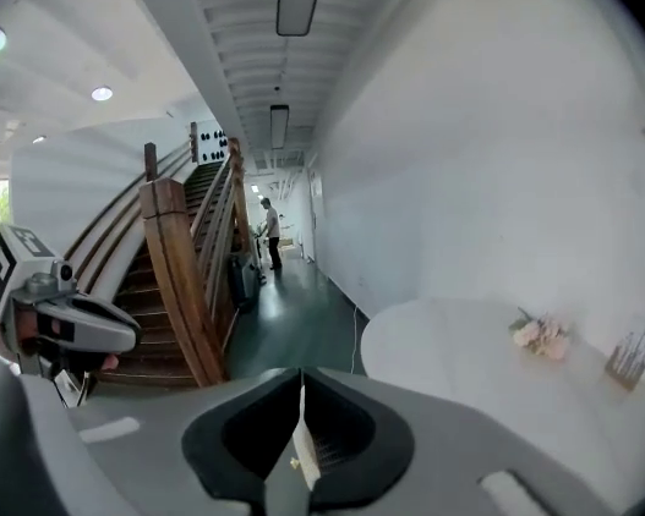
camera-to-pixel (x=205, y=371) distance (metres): 0.8
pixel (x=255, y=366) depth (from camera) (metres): 1.3
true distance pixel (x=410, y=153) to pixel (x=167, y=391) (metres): 2.2
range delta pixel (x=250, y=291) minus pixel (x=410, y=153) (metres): 1.2
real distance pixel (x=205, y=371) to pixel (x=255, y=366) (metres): 0.5
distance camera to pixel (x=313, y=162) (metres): 3.1
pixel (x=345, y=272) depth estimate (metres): 2.2
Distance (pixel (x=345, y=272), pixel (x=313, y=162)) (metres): 2.1
